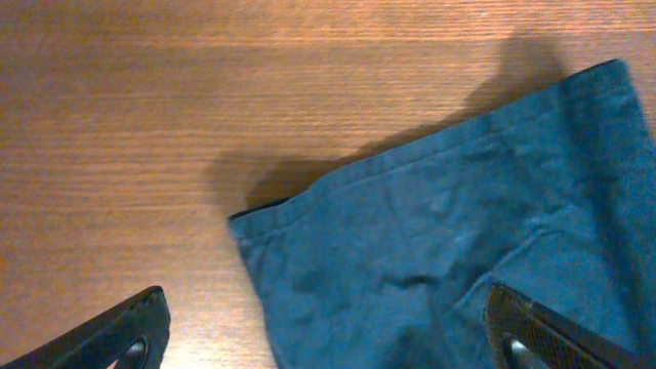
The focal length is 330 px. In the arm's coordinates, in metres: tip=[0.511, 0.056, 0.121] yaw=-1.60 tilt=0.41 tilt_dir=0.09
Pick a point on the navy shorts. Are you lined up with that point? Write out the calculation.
Navy shorts: at (508, 201)
Spot straight below the gripper: (338, 227)
Error right in the picture ≈ 0.111 m
Error up in the picture ≈ 0.019 m
Picture right, in the arm's axes = (cos(yaw), sin(yaw)) = (cos(-1.60), sin(-1.60)) = (-0.029, -1.000)
Picture up, in the arm's axes = (-sin(yaw), cos(yaw)) = (1.000, -0.029)
Move = error right × picture right + error up × picture up = 0.111 × (-0.029, -1.000) + 0.019 × (1.000, -0.029) = (0.016, -0.112) m
Target = tip + move = (0.511, 0.056) + (0.016, -0.112) = (0.527, -0.056) m
Length of the move = √(0.016² + (-0.112)²) = 0.113 m
Lined up (within 0.02 m)? 0.113 ≥ 0.02, so no
